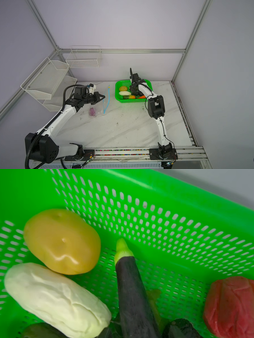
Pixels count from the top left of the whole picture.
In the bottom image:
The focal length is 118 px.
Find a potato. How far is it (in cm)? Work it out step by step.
Position in the image: (62, 242)
Opposite edges: (44, 263), (82, 219)
Size in pixels = sqrt((82 - 44)**2 + (263 - 219)**2) = 58 px
True size ~ 6.3 cm
Distance from the camera = focal length * true size / size in pixels = 118 * 6.3 / 58 = 12.8 cm
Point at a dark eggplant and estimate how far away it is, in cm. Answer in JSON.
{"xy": [133, 291], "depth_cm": 13.3}
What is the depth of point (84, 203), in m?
0.13
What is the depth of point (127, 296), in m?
0.13
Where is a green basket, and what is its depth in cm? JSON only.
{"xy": [173, 228], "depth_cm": 12.4}
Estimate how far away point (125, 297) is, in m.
0.13
